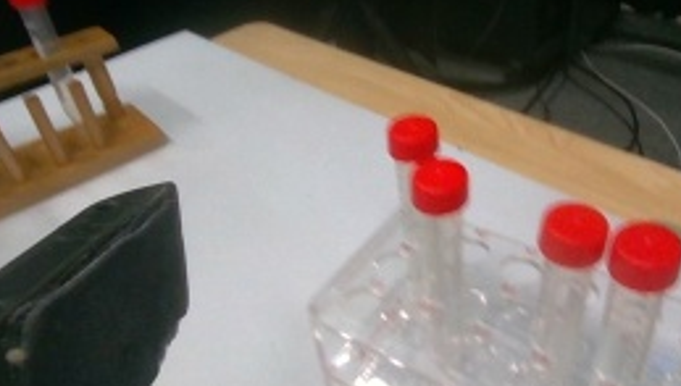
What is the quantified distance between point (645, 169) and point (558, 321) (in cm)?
27.1

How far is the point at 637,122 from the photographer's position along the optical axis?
1480mm

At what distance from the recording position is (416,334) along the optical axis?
0.218m

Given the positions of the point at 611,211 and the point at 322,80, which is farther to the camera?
the point at 322,80

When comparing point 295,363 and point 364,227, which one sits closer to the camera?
point 295,363

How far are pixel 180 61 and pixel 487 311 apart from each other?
1.595 ft

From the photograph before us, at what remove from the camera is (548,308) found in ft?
0.625

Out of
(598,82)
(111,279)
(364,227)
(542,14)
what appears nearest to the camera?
(111,279)

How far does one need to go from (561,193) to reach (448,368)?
0.688 feet

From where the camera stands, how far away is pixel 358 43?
1692 millimetres

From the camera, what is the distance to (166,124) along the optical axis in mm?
510

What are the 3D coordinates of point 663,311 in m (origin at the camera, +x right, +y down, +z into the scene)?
(0.123, 0.045, 0.207)

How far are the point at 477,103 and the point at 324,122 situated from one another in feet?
0.470

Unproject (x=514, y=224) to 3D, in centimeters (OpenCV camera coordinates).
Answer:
(11.0, 2.0, 35.4)

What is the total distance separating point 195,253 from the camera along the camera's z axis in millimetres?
376

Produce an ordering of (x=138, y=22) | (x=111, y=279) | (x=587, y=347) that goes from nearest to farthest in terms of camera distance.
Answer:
1. (x=111, y=279)
2. (x=587, y=347)
3. (x=138, y=22)

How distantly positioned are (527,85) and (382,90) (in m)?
1.303

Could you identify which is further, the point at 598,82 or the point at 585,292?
the point at 598,82

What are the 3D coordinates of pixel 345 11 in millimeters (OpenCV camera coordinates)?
(19, -535, 1676)

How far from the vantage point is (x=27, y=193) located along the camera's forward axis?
433 millimetres

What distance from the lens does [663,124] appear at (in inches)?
56.98

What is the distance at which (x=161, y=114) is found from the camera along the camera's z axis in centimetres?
52.8

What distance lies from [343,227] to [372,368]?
0.493 feet
